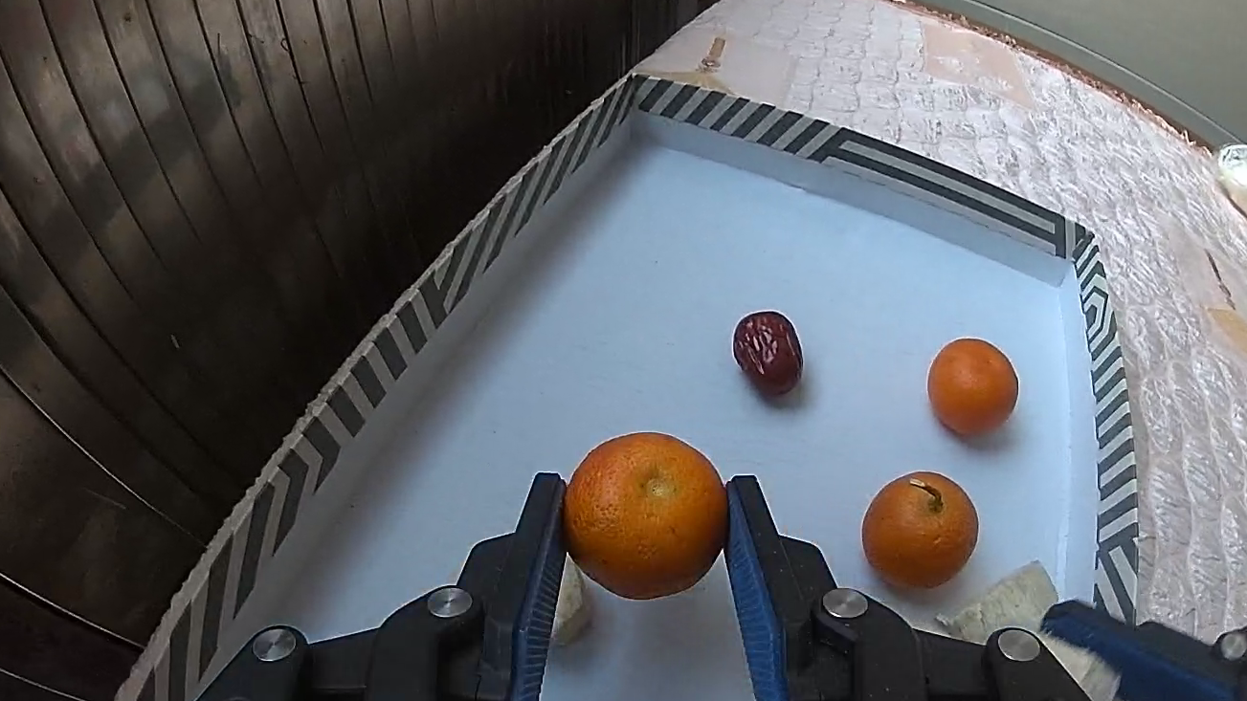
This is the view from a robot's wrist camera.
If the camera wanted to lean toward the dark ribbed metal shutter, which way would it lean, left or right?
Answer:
left
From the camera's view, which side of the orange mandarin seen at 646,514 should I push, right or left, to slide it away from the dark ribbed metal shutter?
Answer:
left
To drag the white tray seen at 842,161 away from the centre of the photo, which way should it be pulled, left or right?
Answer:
right
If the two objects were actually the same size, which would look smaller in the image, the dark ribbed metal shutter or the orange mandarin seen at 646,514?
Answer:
the dark ribbed metal shutter
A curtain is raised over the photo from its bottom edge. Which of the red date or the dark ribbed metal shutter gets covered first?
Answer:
the red date
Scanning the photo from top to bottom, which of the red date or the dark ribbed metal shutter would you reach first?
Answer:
the dark ribbed metal shutter
